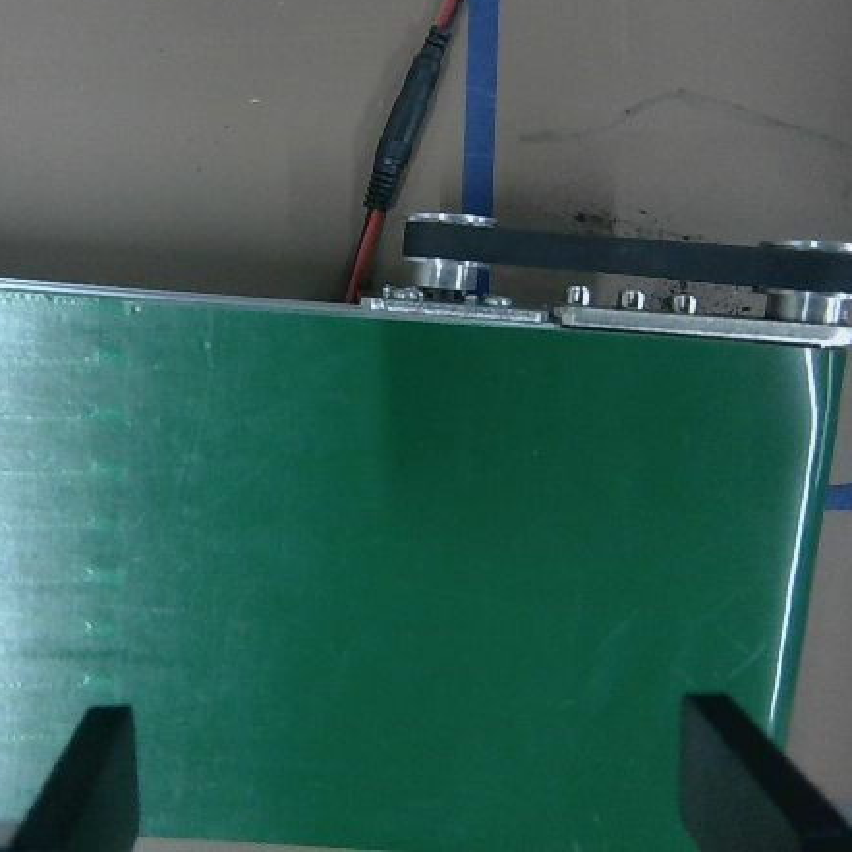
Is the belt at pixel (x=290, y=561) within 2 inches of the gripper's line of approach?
Yes.
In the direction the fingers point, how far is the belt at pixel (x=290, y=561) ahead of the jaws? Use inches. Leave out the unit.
3.2
